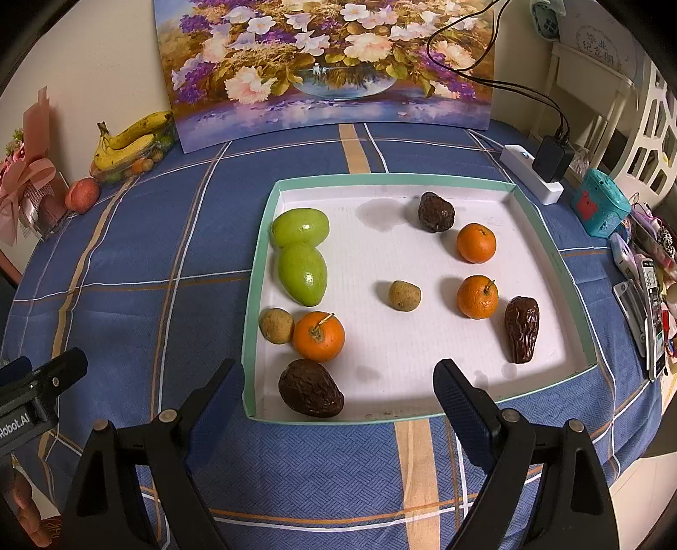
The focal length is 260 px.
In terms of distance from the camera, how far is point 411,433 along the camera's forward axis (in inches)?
6.06

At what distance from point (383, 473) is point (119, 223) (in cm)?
46.8

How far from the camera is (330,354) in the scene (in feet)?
0.556

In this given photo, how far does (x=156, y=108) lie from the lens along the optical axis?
1.204ft

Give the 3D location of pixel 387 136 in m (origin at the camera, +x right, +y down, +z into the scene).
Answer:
(0.077, -0.220, 0.366)

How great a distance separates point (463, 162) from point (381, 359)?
313mm

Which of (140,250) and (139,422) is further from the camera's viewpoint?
(140,250)

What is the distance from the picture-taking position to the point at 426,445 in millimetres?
147

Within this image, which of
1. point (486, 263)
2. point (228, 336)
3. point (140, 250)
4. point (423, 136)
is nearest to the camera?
point (228, 336)

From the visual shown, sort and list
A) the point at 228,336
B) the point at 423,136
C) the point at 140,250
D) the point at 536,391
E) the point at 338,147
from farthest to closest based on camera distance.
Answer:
the point at 423,136
the point at 338,147
the point at 140,250
the point at 228,336
the point at 536,391

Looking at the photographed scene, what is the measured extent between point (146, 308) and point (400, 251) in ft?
0.872

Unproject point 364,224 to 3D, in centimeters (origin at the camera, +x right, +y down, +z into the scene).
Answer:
(2.6, -5.0, 25.9)

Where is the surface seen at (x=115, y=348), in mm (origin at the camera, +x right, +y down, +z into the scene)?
(-235, 72, 192)

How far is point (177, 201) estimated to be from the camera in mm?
307

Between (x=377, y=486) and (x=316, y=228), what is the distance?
0.208 meters

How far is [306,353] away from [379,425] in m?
0.072

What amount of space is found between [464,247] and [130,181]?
581 mm

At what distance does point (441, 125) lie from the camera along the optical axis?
40.2 centimetres

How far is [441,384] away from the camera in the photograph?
95 mm

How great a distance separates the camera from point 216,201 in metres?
0.296

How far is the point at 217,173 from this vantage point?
334mm

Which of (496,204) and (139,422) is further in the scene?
(496,204)

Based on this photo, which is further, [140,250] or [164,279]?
[140,250]
